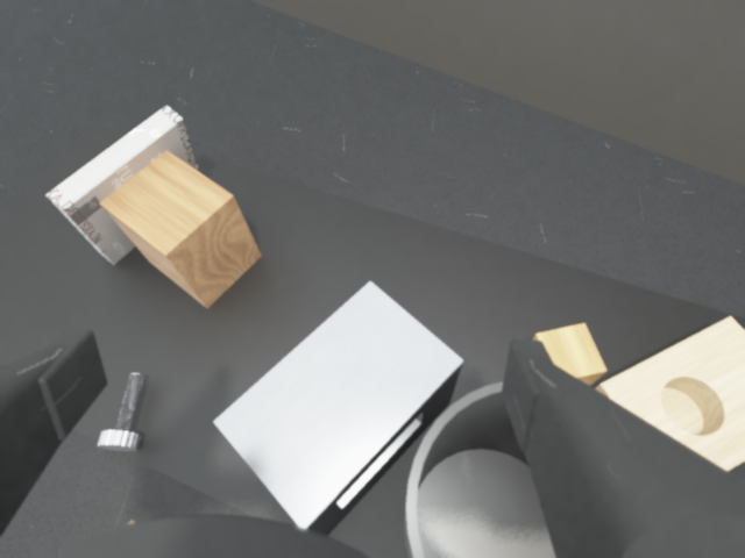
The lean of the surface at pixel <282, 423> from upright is 90°.
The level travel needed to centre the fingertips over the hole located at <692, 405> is 167mm.
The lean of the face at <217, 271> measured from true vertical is 0°.
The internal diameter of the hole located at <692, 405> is 28mm.
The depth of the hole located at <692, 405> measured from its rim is 19mm.
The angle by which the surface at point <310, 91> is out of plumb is 90°.
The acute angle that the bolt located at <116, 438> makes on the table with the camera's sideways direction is 88°.
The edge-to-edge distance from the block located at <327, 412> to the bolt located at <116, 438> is 61mm.
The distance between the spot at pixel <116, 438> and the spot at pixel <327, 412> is 126mm.
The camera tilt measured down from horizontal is 61°.
